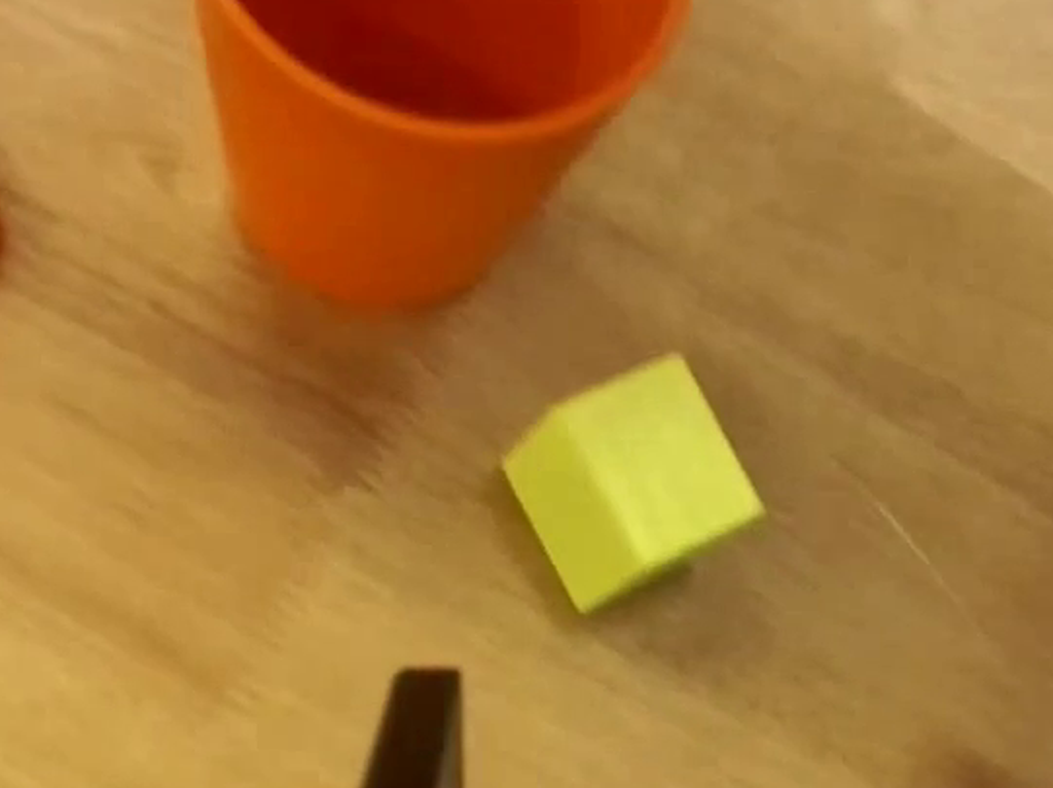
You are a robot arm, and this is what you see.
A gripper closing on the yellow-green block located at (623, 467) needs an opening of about 4.0 cm.
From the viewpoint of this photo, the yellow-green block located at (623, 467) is 26.0 cm away.
